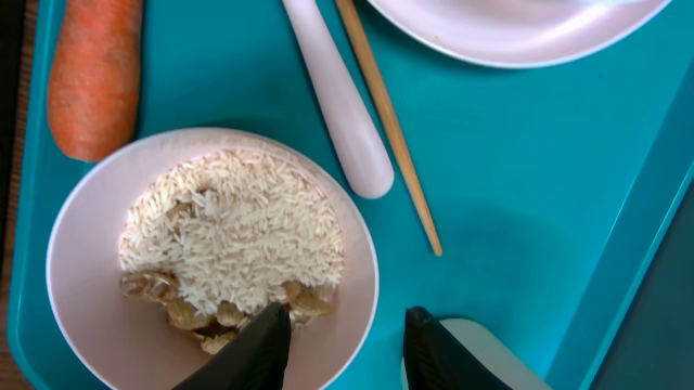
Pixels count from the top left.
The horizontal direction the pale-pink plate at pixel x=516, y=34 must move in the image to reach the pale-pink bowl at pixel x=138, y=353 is left.
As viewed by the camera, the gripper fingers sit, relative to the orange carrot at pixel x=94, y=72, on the right.
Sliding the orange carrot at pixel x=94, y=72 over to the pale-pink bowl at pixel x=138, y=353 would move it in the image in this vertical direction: down.
